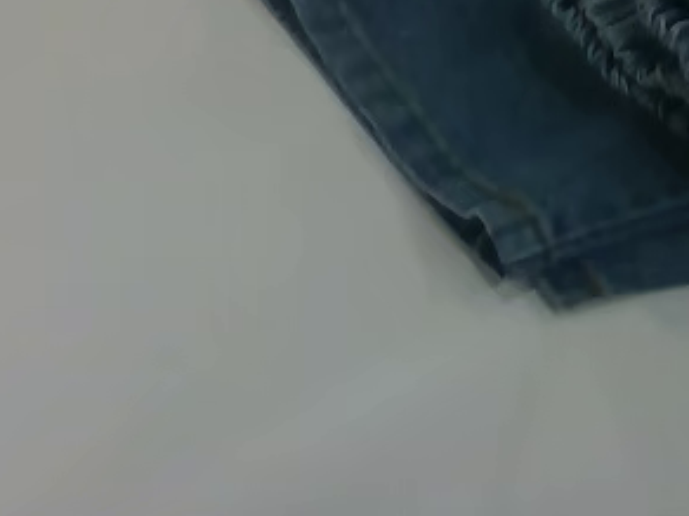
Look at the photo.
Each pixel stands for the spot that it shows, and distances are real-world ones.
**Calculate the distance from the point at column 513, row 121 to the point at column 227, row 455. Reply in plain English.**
14.7 centimetres

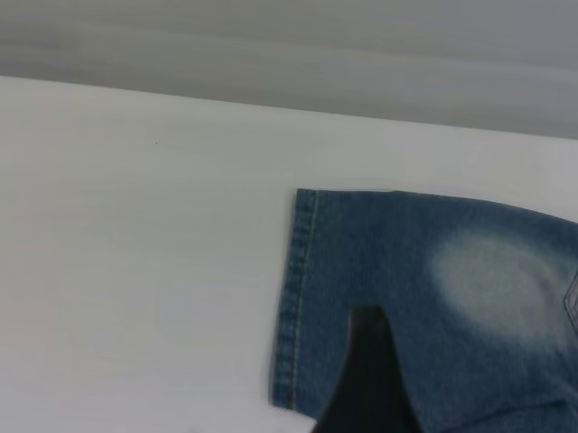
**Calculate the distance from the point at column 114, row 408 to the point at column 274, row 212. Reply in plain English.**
19.6 centimetres

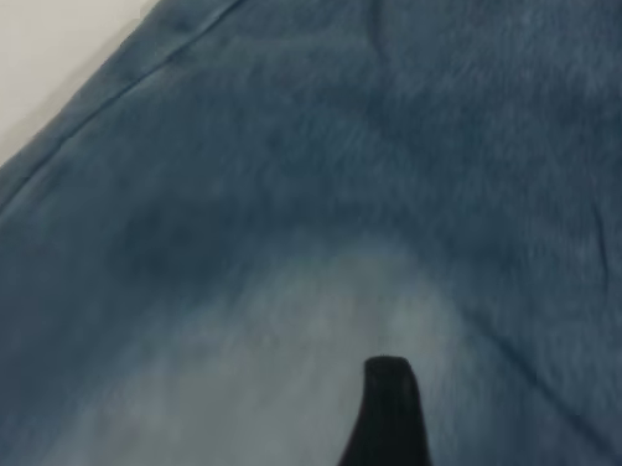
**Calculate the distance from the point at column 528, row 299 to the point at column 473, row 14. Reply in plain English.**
10.6 centimetres

